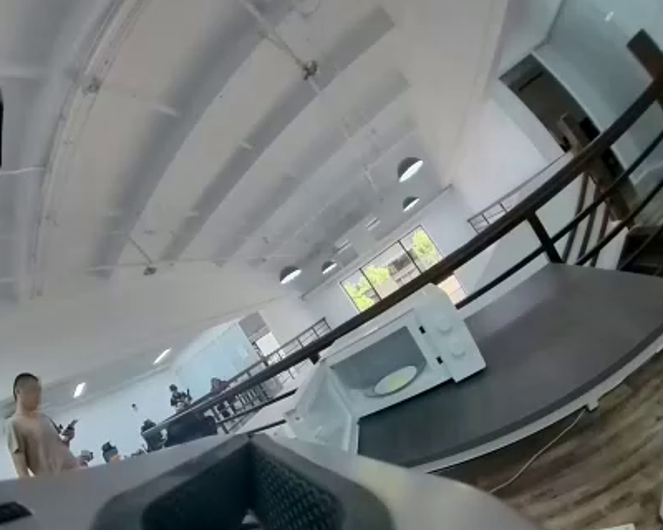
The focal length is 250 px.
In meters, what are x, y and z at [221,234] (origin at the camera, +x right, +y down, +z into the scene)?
(-2.244, -0.710, 4.954)

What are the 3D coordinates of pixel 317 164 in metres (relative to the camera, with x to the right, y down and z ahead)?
(-0.215, -1.975, 5.015)

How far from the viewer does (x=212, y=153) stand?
3.306 metres

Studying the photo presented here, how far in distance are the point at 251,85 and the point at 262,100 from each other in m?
0.345

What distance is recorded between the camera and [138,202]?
278.0 cm

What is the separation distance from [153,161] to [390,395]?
3489 millimetres

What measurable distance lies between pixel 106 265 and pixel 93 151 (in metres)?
1.985

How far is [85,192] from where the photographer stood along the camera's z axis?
2.066m

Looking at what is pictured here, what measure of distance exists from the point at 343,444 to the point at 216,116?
359.4 cm

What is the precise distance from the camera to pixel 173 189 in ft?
10.603

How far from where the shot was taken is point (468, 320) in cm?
114.1

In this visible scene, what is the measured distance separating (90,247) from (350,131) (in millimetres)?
4838

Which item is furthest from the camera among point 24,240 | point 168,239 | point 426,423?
point 168,239

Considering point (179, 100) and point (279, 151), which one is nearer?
point (179, 100)

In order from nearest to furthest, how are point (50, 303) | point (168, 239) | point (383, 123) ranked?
point (50, 303)
point (168, 239)
point (383, 123)

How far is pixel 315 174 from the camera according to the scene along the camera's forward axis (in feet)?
16.703

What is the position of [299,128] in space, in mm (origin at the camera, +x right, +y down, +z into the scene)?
(-413, -2183, 3916)

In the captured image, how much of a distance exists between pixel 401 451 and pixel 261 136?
4210 mm

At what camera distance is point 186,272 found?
4887 mm

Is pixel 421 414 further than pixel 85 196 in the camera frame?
No

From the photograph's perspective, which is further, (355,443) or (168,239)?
(168,239)

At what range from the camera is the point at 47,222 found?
162.1 cm

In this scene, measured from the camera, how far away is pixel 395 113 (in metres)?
4.909
